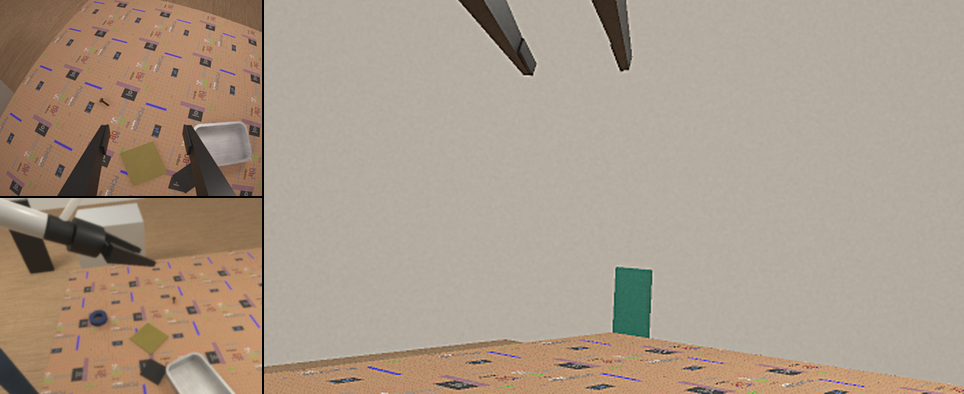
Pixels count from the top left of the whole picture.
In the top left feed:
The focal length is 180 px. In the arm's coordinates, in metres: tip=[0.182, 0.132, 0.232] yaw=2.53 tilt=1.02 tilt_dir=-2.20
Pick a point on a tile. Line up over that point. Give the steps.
Tile: pixel (143, 163)
Going straight down, the gripper lands at: (142, 161)
Gap right in the image ≈ 0.002 m
Gap up in the image ≈ -0.006 m
Image right, in the arm's axes = (cos(yaw), sin(yaw)) = (cos(2.53), sin(2.53)) = (-0.819, 0.574)
Image up, in the arm's axes = (-sin(yaw), cos(yaw)) = (-0.574, -0.819)
Move = gap right * image right + gap up * image up = 0.002 * (-0.819, 0.574) + (-0.006) * (-0.574, -0.819) = (0.002, 0.006) m
Target = tip + move = (0.182, 0.132) + (0.002, 0.006) = (0.184, 0.138) m
Length of the move = sqrt(0.002^2 + 0.006^2) = 0.006 m
Lined up before moving (within 0.02 m)? 0.006 < 0.02, so yes
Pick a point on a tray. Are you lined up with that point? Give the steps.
Tray: pixel (225, 142)
Going straight down, the gripper lands at: (142, 161)
Gap right in the image ≈ 0.230 m
Gap up in the image ≈ 0.041 m
Image right, in the arm's axes = (cos(yaw), sin(yaw)) = (cos(2.53), sin(2.53)) = (-0.819, 0.574)
Image up, in the arm's axes = (-sin(yaw), cos(yaw)) = (-0.574, -0.819)
Move = gap right * image right + gap up * image up = 0.230 * (-0.819, 0.574) + 0.041 * (-0.574, -0.819) = (-0.212, 0.098) m
Target = tip + move = (0.182, 0.132) + (-0.212, 0.098) = (-0.030, 0.230) m
Length of the move = sqrt((-0.212)^2 + 0.098^2) = 0.234 m
Lined up (within 0.02 m)? 0.234 >= 0.02, so no
